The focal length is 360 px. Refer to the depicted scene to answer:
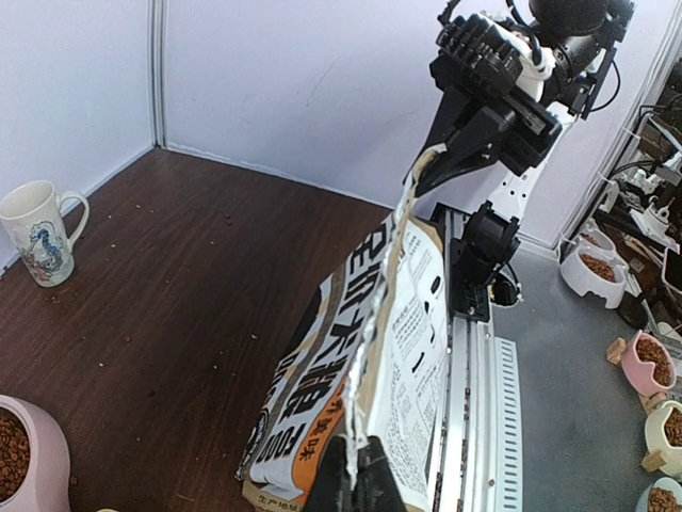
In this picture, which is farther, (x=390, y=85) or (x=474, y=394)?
(x=390, y=85)

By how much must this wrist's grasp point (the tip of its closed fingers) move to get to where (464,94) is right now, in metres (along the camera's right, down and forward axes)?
(0.074, -0.167, 0.118)

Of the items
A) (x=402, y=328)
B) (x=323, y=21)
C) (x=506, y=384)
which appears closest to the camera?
(x=402, y=328)

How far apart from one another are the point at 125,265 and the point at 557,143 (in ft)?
2.67

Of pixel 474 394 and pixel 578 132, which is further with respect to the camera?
pixel 578 132

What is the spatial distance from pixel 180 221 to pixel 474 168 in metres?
0.51

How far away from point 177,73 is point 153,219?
384 mm

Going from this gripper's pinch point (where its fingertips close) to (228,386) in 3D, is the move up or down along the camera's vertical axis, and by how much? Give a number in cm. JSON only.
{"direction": "down", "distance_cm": 8.7}

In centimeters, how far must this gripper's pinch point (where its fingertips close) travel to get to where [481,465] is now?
36.8

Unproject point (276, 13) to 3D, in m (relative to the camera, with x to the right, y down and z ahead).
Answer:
(-0.145, -0.496, 0.572)

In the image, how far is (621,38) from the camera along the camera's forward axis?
0.21 m

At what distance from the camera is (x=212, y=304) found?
1.541 ft

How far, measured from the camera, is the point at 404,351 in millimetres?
232

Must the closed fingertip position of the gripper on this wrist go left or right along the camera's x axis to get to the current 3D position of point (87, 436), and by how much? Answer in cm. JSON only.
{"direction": "left", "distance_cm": 29.4}

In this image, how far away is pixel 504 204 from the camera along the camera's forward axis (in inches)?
19.30

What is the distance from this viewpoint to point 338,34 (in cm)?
58.3

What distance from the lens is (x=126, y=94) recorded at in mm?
618

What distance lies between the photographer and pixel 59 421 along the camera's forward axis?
294mm

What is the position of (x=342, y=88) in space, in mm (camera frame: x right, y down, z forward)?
(-16, -354, 651)

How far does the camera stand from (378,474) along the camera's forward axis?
0.07 meters

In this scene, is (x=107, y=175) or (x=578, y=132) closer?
(x=578, y=132)

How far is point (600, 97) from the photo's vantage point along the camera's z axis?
522 millimetres

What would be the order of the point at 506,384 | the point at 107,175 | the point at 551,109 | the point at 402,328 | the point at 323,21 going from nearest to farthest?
the point at 402,328 < the point at 551,109 < the point at 506,384 < the point at 323,21 < the point at 107,175

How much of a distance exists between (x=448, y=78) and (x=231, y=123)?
0.66 metres

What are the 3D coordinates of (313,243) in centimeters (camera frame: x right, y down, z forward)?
(-6.2, -4.0, 60.3)

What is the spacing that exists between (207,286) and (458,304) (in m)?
0.38

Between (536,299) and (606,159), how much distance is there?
0.34m
